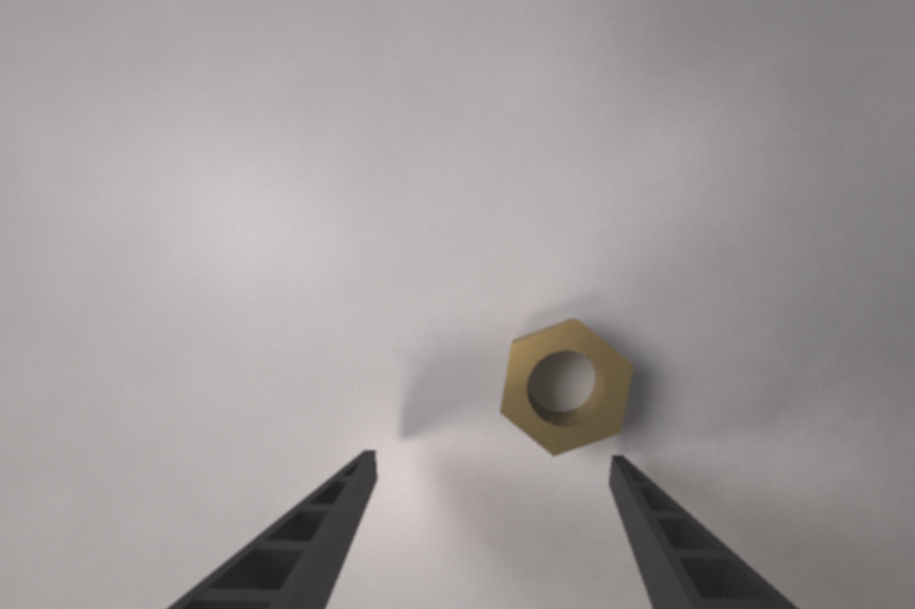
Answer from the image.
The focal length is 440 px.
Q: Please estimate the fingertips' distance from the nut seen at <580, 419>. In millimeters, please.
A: It measures 27 millimeters.
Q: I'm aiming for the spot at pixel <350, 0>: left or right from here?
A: Confirmed: left.
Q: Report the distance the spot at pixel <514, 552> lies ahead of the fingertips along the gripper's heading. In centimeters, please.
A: 0.7 centimeters forward.
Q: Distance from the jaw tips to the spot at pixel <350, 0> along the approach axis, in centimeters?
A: Still 4.4 centimeters.
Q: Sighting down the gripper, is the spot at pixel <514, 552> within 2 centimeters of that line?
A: No.
